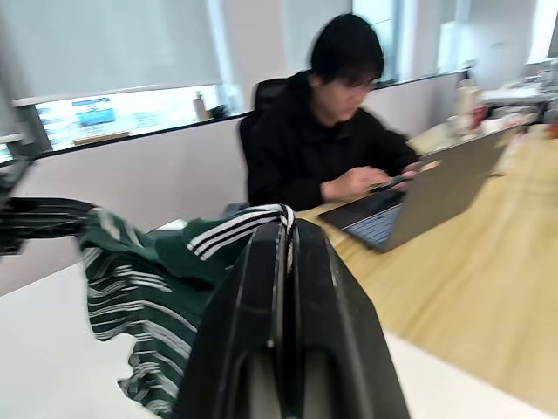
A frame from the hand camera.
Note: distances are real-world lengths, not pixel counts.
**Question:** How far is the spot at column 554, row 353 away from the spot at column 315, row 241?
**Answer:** 49.0 cm

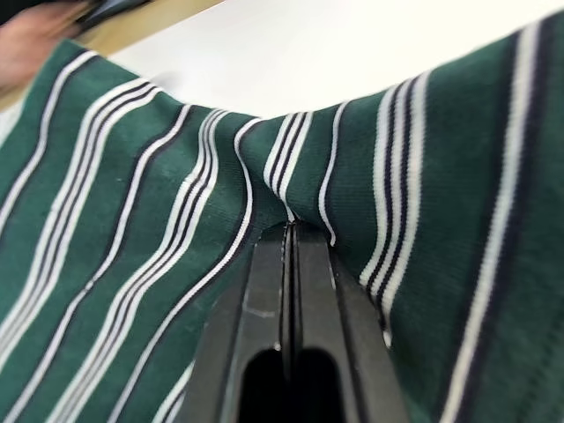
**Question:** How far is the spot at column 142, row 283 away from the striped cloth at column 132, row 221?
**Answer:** 2.6 cm

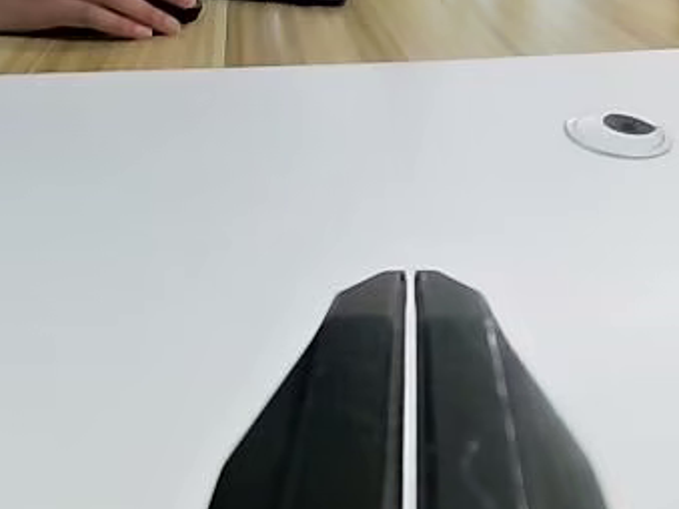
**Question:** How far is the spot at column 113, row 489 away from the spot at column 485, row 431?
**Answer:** 14.6 cm

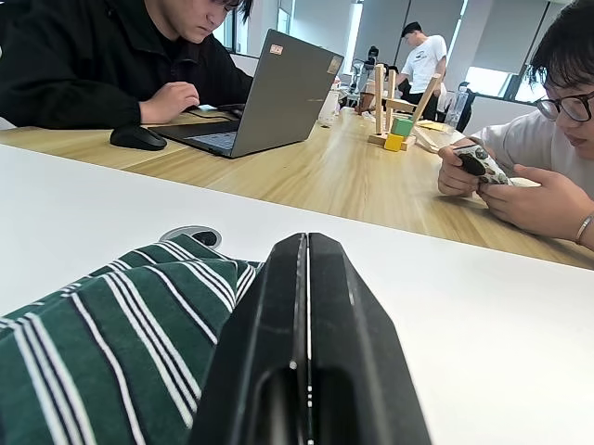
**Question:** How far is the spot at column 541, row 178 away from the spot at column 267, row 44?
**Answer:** 50.5 cm

